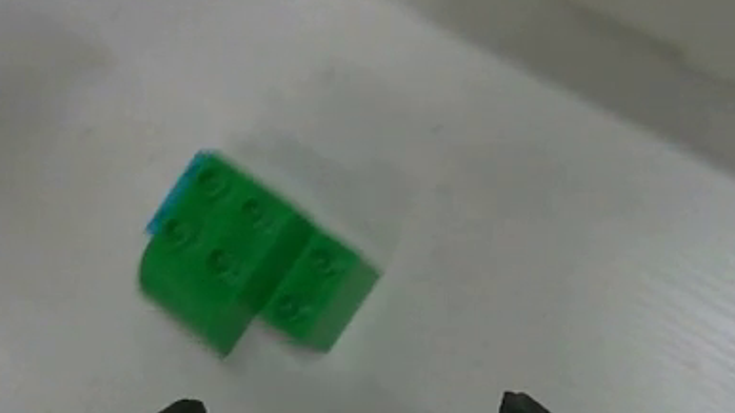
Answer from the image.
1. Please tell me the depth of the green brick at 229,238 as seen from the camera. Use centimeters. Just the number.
20.2
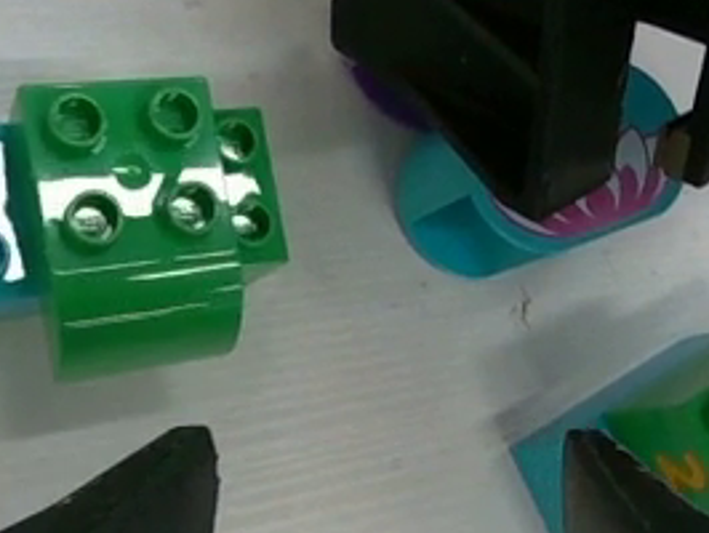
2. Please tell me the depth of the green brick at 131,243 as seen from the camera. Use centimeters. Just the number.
17.0
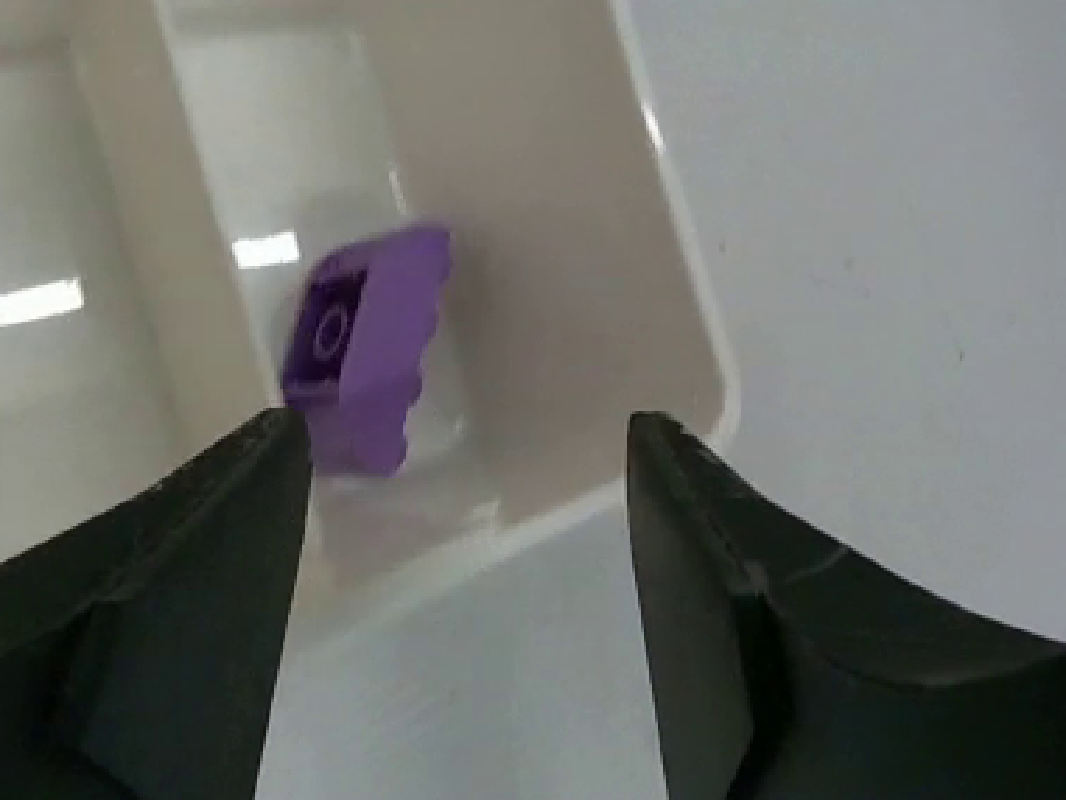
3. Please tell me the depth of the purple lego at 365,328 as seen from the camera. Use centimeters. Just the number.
25.0
